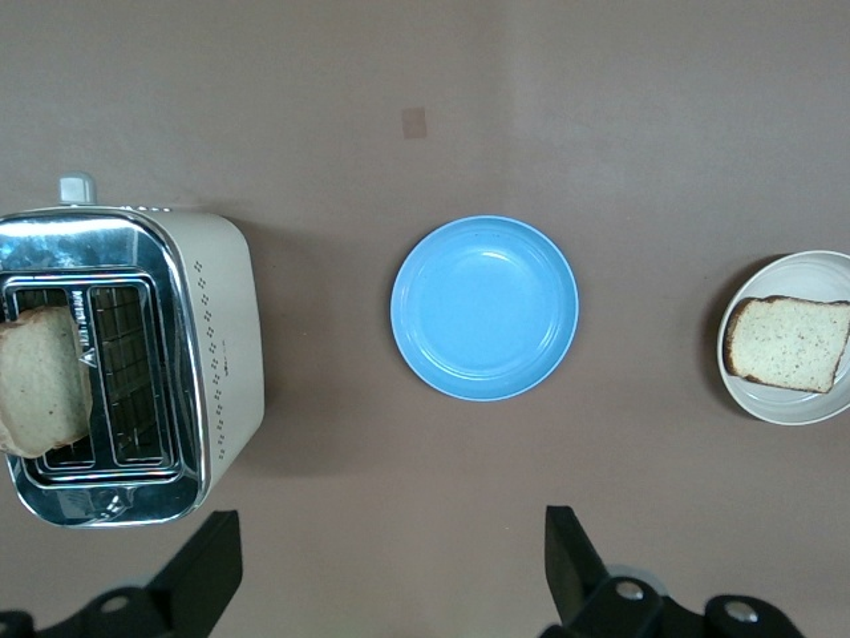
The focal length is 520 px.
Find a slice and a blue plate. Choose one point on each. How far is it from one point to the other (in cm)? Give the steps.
Slice: at (45, 388), depth ≈ 37.0 cm
Blue plate: at (485, 293), depth ≈ 55.6 cm
Offset across the image ≈ 34.8 cm
Depth offset = 55.6 - 37.0 = 18.6 cm
Total distance = √(offset across the image² + depth offset²) = √(34.8² + 18.6²) = 39.5 cm
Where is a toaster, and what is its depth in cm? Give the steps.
Position in the image: (154, 282)
Edge pixels: (124, 206), (141, 523)
Size in the image = √((141 - 124)² + (523 - 206)²) = 317 px
Real size ≈ 24.6 cm
Distance from the camera = focal length × real size / size in the image = 520 × 24.6 / 317 = 40.4 cm
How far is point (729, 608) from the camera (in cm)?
9.6
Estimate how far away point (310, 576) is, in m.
0.622
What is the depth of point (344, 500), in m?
0.604
